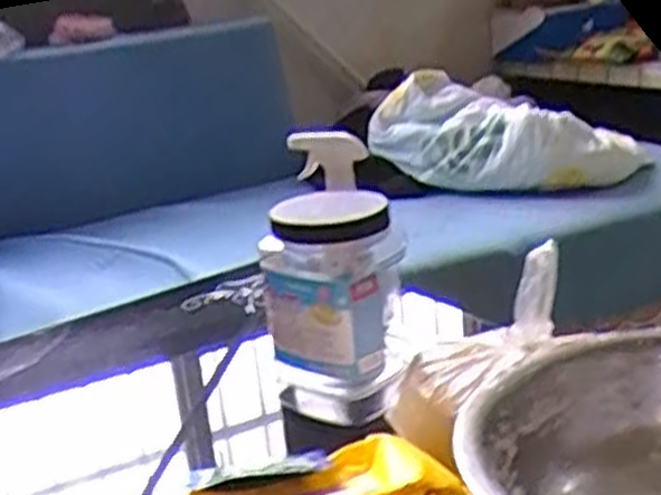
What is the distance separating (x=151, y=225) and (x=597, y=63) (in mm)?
1235

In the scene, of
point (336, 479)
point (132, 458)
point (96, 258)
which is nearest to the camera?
point (336, 479)

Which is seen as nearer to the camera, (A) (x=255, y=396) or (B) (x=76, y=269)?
(B) (x=76, y=269)

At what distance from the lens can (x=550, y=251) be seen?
0.784 metres

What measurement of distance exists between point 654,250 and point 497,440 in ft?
3.527

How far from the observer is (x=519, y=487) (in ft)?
2.188

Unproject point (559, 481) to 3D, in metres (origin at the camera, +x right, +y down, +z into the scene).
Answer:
(0.172, 0.176, 0.683)

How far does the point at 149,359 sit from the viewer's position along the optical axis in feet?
8.184

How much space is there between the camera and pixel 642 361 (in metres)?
0.731

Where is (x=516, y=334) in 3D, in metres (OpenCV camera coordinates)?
(0.165, 0.078, 0.810)

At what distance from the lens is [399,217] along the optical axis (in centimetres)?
167.9

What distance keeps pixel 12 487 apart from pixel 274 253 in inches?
84.96

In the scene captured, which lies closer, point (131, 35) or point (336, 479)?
point (336, 479)

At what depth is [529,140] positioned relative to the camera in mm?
1730

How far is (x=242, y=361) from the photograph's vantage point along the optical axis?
2738mm

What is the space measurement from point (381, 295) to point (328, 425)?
0.161 metres

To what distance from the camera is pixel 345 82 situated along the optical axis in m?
2.397

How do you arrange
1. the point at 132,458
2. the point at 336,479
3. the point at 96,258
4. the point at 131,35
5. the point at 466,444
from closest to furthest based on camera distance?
1. the point at 466,444
2. the point at 336,479
3. the point at 96,258
4. the point at 131,35
5. the point at 132,458

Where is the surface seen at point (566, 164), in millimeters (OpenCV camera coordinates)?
(447, -157, 1741)

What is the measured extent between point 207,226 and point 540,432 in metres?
1.330

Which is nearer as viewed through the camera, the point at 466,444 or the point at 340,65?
the point at 466,444

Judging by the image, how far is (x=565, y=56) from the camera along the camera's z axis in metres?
2.422

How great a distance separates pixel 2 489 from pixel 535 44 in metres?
2.049
